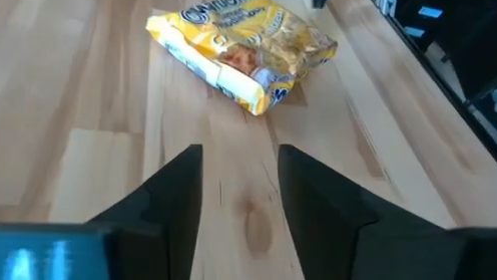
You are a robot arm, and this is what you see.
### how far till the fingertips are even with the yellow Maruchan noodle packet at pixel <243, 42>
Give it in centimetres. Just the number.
14.5

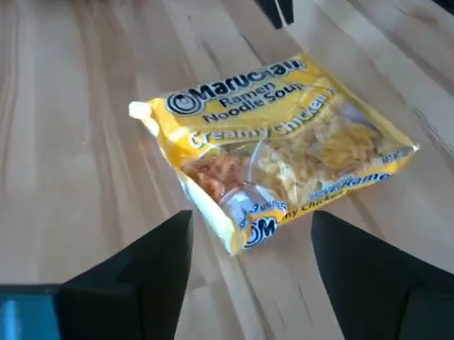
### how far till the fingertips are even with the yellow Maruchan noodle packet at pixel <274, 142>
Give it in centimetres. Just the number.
6.1

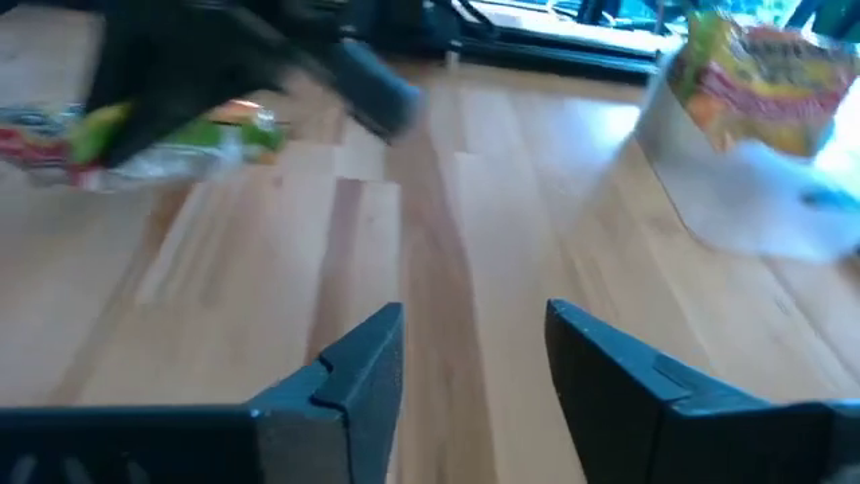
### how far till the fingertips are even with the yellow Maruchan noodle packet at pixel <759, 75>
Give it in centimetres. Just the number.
28.1

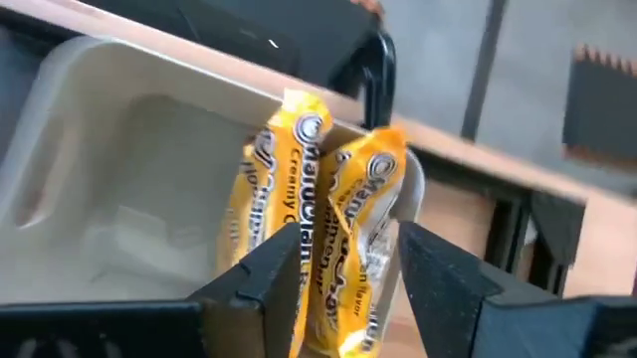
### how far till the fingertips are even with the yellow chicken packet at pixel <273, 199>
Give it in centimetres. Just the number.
4.6

